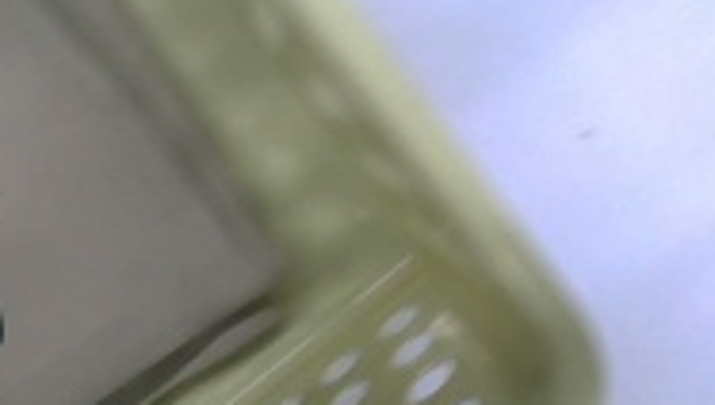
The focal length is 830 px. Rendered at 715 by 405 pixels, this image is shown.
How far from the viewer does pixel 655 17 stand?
185mm

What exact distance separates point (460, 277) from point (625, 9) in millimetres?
69

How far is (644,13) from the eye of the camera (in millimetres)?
184

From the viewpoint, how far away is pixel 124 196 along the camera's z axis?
6.96 inches

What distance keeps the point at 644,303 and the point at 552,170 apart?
40mm

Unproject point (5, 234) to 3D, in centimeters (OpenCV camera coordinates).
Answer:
(-7.5, 0.7, 17.6)

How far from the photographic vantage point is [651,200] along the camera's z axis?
191mm

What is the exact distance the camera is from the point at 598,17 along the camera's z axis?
0.184 metres

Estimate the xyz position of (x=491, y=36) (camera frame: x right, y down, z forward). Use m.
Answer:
(0.029, -0.036, 0.182)

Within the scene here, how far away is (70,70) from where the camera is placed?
0.172 metres

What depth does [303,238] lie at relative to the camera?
0.181 m

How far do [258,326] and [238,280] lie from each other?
11 mm

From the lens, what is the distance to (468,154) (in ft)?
0.610

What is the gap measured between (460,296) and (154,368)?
7.0cm

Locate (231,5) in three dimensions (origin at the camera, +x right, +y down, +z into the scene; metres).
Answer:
(-0.026, -0.041, 0.174)

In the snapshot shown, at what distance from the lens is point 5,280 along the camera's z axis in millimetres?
177

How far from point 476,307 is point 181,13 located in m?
0.091
